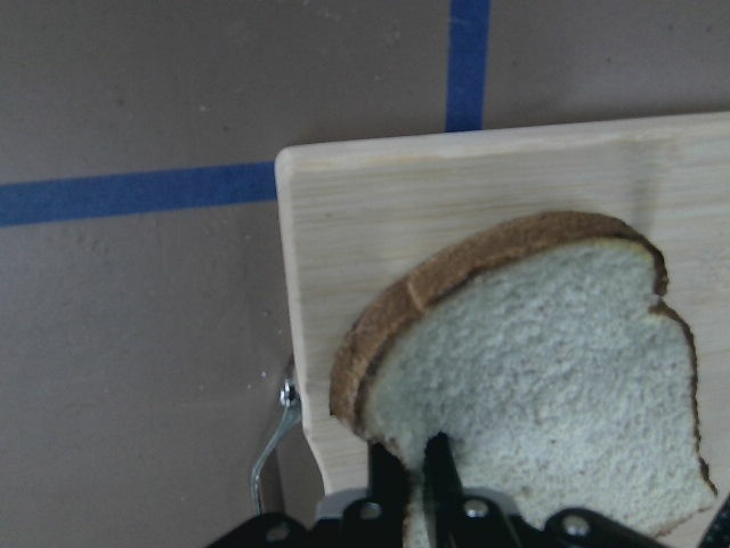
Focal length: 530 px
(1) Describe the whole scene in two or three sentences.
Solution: A slice of white bread with a brown crust lies on a pale wooden board, with dark gripper fingers at its lower edge. The board rests on a grey-brown surface marked with strips of blue tape. A shiny metal object is partly visible beside the board's left edge.
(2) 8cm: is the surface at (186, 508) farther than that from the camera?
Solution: Yes.
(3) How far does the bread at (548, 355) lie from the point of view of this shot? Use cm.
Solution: 14cm.
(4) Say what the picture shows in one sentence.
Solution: The picture shows a black gripper at the edge of a slice of bread on a light wooden board, with blue tape on the surface around it.
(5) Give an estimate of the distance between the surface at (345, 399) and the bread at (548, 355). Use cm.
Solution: 5cm.
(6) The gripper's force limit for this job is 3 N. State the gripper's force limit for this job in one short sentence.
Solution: The gripper's force limit is 3 N.
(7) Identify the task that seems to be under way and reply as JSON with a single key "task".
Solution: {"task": "gripping a slice of bread on a wooden board"}
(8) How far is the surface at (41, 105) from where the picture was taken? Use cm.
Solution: 11cm.
